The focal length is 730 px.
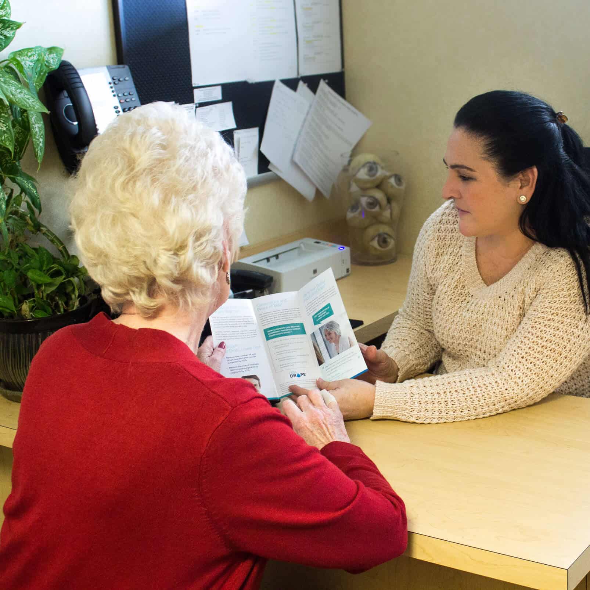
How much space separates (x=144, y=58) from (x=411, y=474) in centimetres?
130

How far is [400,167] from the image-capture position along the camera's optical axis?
2553 mm

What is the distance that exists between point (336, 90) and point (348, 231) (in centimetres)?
51

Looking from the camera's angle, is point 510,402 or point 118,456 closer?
point 118,456

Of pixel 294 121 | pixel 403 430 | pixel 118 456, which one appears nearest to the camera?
pixel 118 456

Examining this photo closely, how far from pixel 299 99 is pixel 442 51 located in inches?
19.7

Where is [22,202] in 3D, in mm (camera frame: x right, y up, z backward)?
(-600, 204, -1596)

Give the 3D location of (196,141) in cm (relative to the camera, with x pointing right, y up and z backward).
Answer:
(-13, 21, -98)

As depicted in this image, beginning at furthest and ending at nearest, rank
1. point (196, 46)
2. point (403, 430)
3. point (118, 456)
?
1. point (196, 46)
2. point (403, 430)
3. point (118, 456)

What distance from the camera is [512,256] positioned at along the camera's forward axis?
5.13 ft

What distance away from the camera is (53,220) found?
1720 mm

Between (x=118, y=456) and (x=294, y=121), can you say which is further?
(x=294, y=121)

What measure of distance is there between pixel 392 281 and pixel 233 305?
955 mm

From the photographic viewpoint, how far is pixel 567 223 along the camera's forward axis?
145cm

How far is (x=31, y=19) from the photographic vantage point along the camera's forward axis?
160 centimetres

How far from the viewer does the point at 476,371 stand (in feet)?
4.62

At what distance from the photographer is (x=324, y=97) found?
2.53 m

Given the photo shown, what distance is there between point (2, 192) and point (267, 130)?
3.66 feet

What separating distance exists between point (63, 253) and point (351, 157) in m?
1.37

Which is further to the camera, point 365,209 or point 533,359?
point 365,209

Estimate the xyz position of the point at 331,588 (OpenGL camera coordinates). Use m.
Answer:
(0.07, -0.58, -1.44)

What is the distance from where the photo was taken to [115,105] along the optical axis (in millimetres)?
1736

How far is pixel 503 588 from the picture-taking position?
1221 millimetres
